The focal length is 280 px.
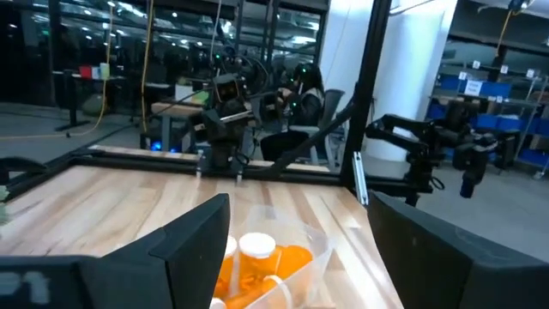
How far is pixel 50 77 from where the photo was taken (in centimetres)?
395.9

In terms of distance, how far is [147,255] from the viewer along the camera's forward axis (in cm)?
6.1

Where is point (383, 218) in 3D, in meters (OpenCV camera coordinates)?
(0.036, 0.020, 0.092)

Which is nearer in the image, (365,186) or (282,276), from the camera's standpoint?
(282,276)

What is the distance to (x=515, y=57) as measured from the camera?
395.6 centimetres

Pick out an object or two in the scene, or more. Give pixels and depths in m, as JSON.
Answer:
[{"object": "bottles", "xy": [256, 249], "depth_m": 0.348}, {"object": "basket", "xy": [319, 245], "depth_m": 0.382}]

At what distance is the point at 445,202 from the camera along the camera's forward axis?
297.2 cm

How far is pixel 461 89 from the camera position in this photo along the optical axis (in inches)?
151.55

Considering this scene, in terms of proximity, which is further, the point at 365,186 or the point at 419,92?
the point at 419,92

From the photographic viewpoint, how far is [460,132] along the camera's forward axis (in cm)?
74.7

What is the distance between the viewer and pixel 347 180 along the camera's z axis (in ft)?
2.675

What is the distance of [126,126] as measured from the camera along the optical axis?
384.9cm

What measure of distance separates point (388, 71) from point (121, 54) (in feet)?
12.282

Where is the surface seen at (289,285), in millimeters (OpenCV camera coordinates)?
(14, 137, 296)

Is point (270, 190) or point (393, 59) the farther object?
point (393, 59)

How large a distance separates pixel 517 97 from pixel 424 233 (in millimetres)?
5373

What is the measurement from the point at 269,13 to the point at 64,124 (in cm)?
318.1

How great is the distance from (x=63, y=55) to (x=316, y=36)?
3.625 m
